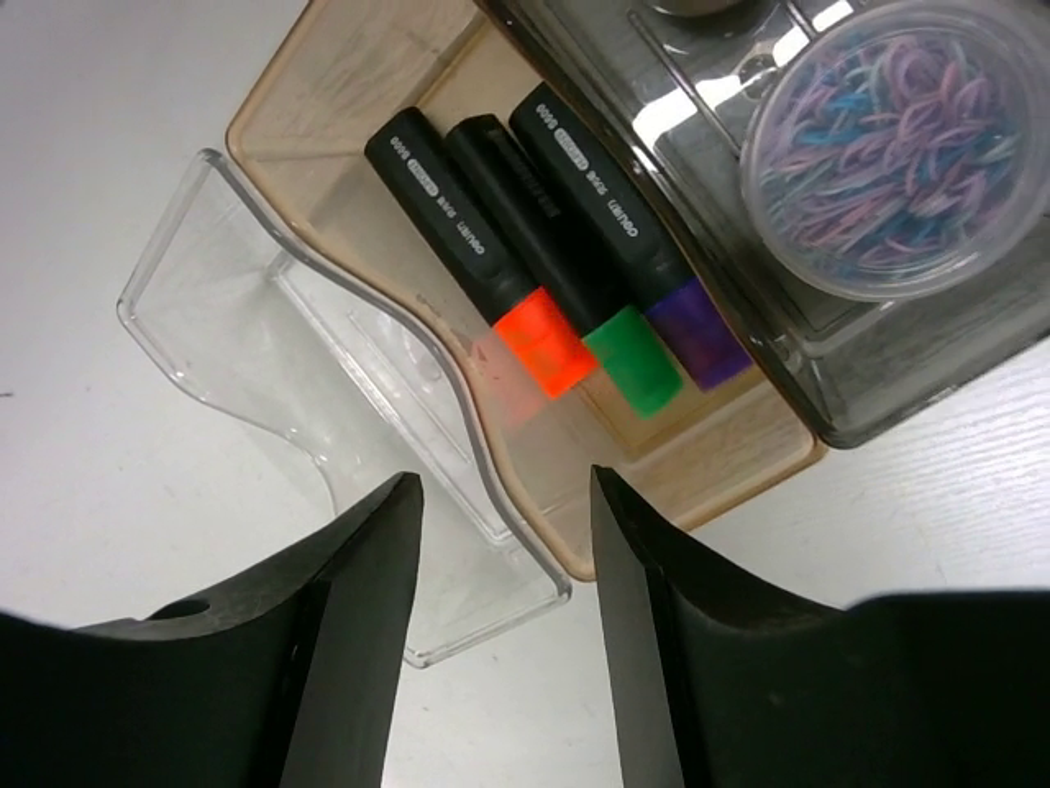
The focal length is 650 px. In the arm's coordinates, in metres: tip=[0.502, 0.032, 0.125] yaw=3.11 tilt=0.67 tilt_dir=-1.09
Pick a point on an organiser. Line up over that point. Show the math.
Organiser: pixel (379, 102)
Where the gripper would land: (605, 381)
Offset right in the image ≈ -0.073 m
Offset up in the image ≈ 0.093 m
Image right, in the arm's axes = (cos(yaw), sin(yaw)) = (cos(3.11), sin(3.11)) = (-1.000, 0.032)
Image up, in the arm's axes = (-sin(yaw), cos(yaw)) = (-0.032, -1.000)
Move = offset right × image right + offset up × image up = -0.073 × (-1.000, 0.032) + 0.093 × (-0.032, -1.000) = (0.070, -0.095) m
New position = tip + move = (0.502, 0.032) + (0.070, -0.095) = (0.572, -0.063) m
Length of the move = √(0.070² + (-0.095)²) = 0.118 m
Lined up already (within 0.02 m)? 0.118 ≥ 0.02, so no
